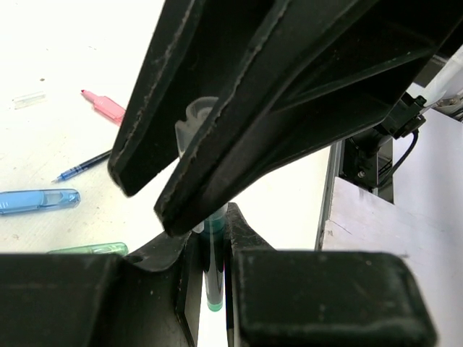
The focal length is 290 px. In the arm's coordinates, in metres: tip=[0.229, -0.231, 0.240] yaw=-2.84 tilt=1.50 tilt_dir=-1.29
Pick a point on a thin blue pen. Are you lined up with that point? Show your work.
Thin blue pen: at (94, 162)
Going straight down, the gripper lands at: (175, 298)
Error right in the picture: about -0.128 m
Error up in the picture: about 0.163 m
Picture right, in the arm's axes = (cos(yaw), sin(yaw)) = (cos(-2.84), sin(-2.84)) = (-0.955, -0.297)
Picture up, in the arm's axes = (-sin(yaw), cos(yaw)) = (0.297, -0.955)
Move = error right * picture right + error up * picture up = -0.128 * (-0.955, -0.297) + 0.163 * (0.297, -0.955) = (0.171, -0.118) m
Target = tip + move = (0.229, -0.231) + (0.171, -0.118) = (0.400, -0.349) m
Distance to move = sqrt(0.171^2 + (-0.118)^2) = 0.208 m
Lined up (within 0.02 m)? 0.208 >= 0.02, so no
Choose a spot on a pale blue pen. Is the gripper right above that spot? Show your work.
Pale blue pen: at (18, 202)
Going straight down, the gripper lands at: (175, 298)
Error right in the picture: about -0.192 m
Error up in the picture: about 0.088 m
Picture right, in the arm's axes = (cos(yaw), sin(yaw)) = (cos(-2.84), sin(-2.84)) = (-0.955, -0.297)
Picture up, in the arm's axes = (-sin(yaw), cos(yaw)) = (0.297, -0.955)
Move = error right * picture right + error up * picture up = -0.192 * (-0.955, -0.297) + 0.088 * (0.297, -0.955) = (0.209, -0.027) m
Target = tip + move = (0.229, -0.231) + (0.209, -0.027) = (0.438, -0.258) m
Distance to move = sqrt(0.209^2 + (-0.027)^2) = 0.211 m
Lined up (within 0.02 m)? 0.211 >= 0.02, so no
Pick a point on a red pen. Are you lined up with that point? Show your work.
Red pen: at (103, 104)
Going straight down, the gripper lands at: (175, 298)
Error right in the picture: about -0.140 m
Error up in the picture: about 0.264 m
Picture right, in the arm's axes = (cos(yaw), sin(yaw)) = (cos(-2.84), sin(-2.84)) = (-0.955, -0.297)
Picture up, in the arm's axes = (-sin(yaw), cos(yaw)) = (0.297, -0.955)
Move = error right * picture right + error up * picture up = -0.140 * (-0.955, -0.297) + 0.264 * (0.297, -0.955) = (0.212, -0.211) m
Target = tip + move = (0.229, -0.231) + (0.212, -0.211) = (0.441, -0.442) m
Distance to move = sqrt(0.212^2 + (-0.211)^2) = 0.299 m
Lined up (within 0.02 m)? 0.299 >= 0.02, so no
